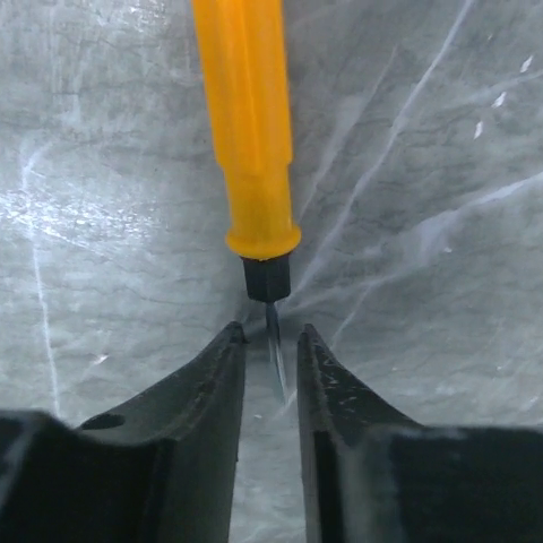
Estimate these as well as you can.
For the screwdriver at (241, 45), what's the left/right correction for the gripper?

0.004 m to the left

How far is the screwdriver at (241, 45) beyond where the jaws currently end, along the gripper axis?
A) 0.012 m B) 0.026 m C) 0.115 m D) 0.055 m

A)

